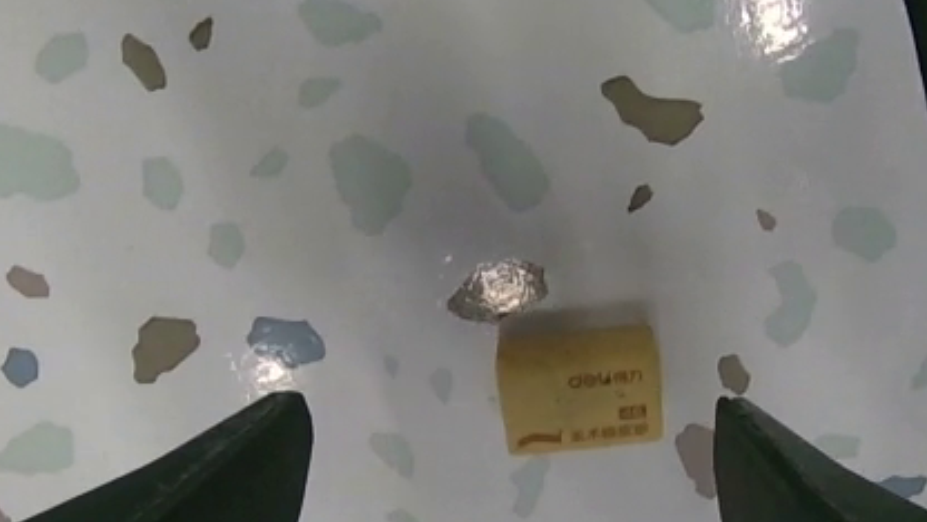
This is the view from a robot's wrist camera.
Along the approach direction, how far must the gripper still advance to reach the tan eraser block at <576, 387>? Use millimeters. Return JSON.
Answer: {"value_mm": 16}
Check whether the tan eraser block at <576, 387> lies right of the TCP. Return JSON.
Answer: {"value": true}
